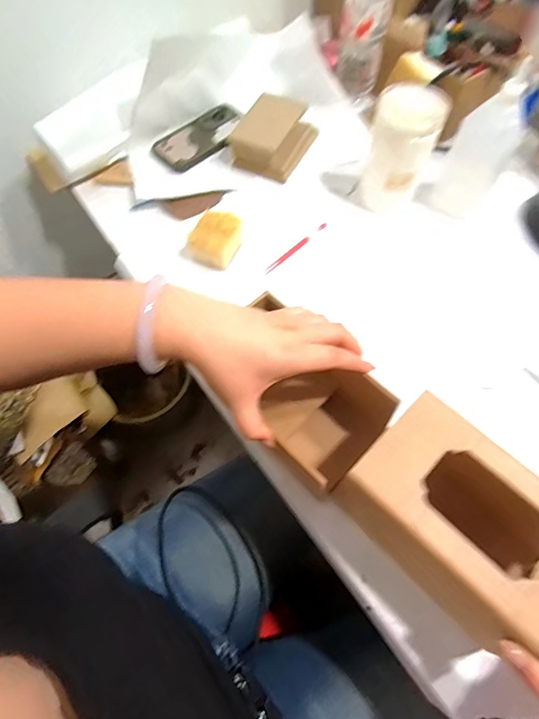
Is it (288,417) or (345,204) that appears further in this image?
(345,204)

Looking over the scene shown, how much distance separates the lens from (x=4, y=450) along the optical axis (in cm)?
76.2

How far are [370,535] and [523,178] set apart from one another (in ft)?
1.960

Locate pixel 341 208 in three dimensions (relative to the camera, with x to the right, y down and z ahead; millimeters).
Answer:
(110, -229, 612)

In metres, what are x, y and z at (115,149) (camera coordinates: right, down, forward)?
(-0.243, -0.330, 0.635)

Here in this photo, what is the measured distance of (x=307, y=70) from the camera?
710 mm

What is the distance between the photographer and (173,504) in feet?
1.930

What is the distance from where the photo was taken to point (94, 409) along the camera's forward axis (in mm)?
840

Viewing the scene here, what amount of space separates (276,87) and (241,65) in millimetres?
79

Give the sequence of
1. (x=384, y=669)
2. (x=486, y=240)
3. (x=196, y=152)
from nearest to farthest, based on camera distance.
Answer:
(x=384, y=669) → (x=486, y=240) → (x=196, y=152)

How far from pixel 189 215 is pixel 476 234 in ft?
1.393

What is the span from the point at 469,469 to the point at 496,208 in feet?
1.496

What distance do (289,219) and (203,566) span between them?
501 millimetres

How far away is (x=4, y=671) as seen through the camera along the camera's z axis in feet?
0.637

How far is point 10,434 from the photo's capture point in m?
0.769

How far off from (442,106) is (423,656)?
58.8cm

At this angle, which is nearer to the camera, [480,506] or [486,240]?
[480,506]

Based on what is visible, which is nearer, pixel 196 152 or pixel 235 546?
pixel 235 546

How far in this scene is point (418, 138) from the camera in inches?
19.85

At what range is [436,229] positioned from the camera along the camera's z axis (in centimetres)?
59.9

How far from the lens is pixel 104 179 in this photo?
2.088 ft

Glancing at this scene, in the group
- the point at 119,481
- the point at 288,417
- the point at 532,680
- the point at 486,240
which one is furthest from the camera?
the point at 119,481

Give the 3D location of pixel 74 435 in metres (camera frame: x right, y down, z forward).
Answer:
(-0.396, 0.154, 0.818)
